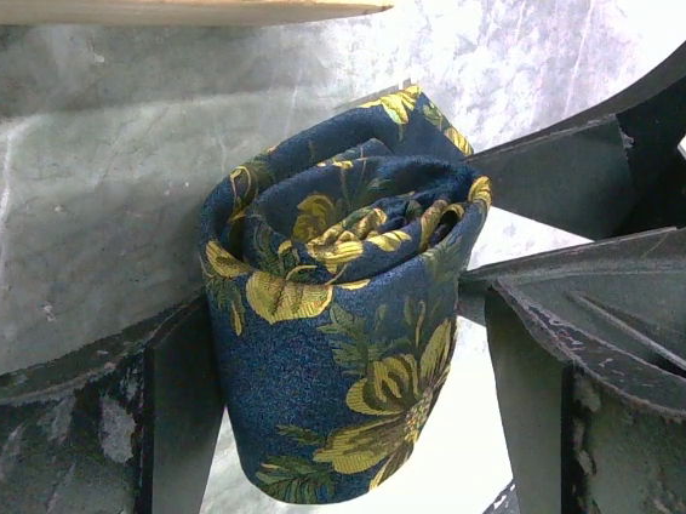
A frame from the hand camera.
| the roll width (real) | 54 mm |
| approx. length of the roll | 101 mm |
